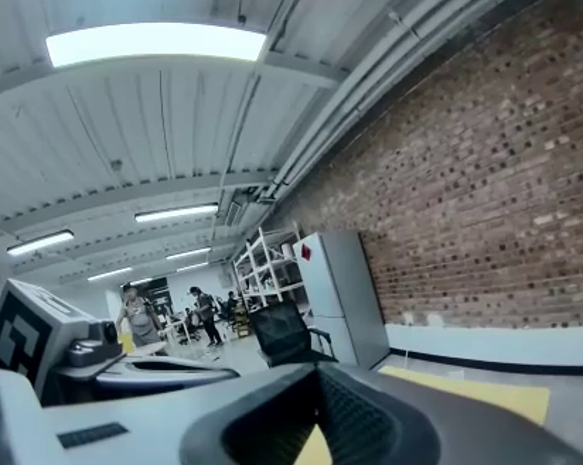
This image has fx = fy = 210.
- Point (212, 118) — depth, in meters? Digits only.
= 1.96
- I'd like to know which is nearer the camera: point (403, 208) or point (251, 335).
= point (403, 208)
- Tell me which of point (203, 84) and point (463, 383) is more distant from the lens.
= point (203, 84)
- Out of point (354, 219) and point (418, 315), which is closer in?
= point (418, 315)
